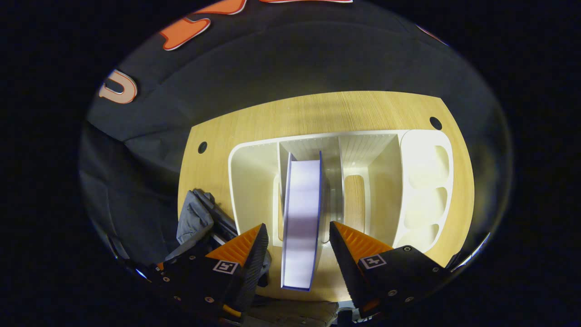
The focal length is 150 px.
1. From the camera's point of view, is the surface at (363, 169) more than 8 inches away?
Yes.
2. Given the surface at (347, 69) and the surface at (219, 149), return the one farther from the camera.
The surface at (219, 149).
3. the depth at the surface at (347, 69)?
10.1 inches.
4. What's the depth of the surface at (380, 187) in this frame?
9.7 inches.
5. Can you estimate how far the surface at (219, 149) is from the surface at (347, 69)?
19.6 inches.
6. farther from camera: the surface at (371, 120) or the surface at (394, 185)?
The surface at (371, 120).
